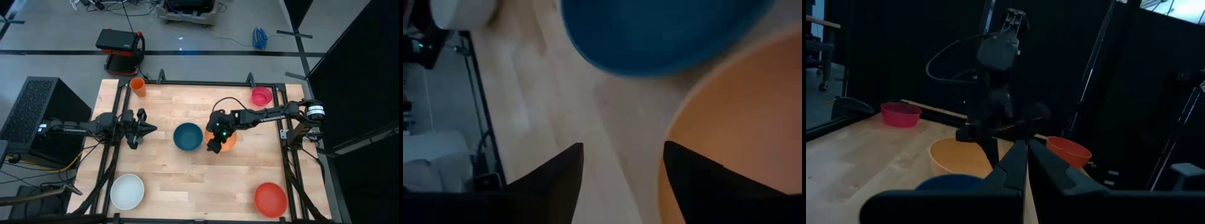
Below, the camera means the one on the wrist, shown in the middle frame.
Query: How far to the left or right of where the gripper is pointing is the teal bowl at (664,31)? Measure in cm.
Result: right 4.5
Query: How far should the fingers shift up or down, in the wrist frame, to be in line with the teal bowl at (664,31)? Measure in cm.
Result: up 6.2
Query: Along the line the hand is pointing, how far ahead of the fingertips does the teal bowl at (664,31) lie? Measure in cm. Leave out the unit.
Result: 10.4
